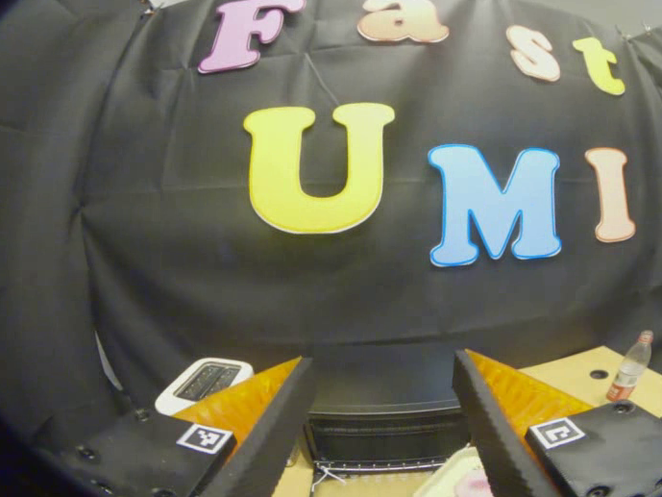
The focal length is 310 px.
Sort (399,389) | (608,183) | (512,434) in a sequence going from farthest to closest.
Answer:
1. (608,183)
2. (399,389)
3. (512,434)

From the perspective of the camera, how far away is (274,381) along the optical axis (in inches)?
5.07

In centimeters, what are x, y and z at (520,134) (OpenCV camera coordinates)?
(46.4, -31.8, 60.4)

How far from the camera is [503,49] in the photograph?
56.6 centimetres

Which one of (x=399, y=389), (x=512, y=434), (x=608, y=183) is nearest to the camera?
(x=512, y=434)

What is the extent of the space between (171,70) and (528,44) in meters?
1.050

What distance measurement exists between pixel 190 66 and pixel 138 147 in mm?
295

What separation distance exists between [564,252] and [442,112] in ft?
1.702

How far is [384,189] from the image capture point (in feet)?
2.171

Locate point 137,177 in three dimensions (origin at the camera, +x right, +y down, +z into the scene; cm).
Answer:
(-52.7, -19.6, 68.5)

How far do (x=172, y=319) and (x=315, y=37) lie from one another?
0.923 metres

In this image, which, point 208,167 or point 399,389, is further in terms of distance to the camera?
point 208,167

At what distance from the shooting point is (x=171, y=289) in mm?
719

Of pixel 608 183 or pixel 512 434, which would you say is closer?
pixel 512 434

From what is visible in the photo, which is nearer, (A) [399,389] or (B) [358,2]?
(A) [399,389]

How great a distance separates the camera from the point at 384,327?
27.55 inches

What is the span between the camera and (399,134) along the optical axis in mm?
642

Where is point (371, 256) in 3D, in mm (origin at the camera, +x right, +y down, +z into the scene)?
(90, 20, 684)

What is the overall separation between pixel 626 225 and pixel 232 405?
3.386 feet

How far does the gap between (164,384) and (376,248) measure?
76.4cm

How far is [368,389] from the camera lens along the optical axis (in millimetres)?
433

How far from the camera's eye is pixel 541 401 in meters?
0.081

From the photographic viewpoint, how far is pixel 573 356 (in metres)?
0.650
